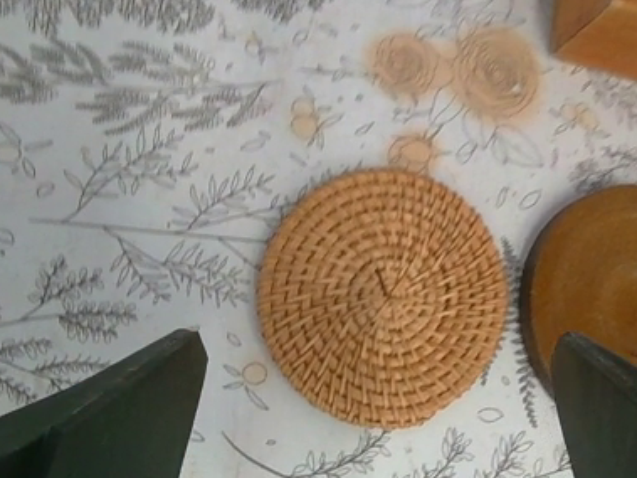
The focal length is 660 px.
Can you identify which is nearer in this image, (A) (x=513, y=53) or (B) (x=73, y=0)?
(B) (x=73, y=0)

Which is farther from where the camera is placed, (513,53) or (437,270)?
(513,53)

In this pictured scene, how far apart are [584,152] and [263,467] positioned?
0.19 metres

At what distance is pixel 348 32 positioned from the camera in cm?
27.2

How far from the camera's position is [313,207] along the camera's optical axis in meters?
0.25

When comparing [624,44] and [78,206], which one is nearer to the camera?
[78,206]

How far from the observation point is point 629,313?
0.27 m

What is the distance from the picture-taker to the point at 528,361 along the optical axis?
0.26m

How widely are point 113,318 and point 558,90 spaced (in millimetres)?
208

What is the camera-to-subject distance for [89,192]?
24.4 cm

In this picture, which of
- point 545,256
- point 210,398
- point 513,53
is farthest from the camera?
point 513,53

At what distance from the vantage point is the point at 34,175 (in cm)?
24.2

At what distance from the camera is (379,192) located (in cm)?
25.4

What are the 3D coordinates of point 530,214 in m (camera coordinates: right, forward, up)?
(0.090, 0.271, 0.010)

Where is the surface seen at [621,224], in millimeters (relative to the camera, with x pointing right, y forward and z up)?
(129, 267, 6)

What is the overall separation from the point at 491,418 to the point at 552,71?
0.15m

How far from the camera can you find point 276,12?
0.27 meters

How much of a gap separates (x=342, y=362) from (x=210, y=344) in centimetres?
4.8

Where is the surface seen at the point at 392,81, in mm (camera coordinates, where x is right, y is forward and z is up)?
(31, 272, 65)

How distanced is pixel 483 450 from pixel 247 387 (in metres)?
0.10

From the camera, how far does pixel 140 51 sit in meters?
0.26

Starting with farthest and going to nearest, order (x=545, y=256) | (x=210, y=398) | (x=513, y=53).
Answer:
(x=513, y=53) → (x=545, y=256) → (x=210, y=398)

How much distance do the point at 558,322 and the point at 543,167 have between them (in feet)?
0.22
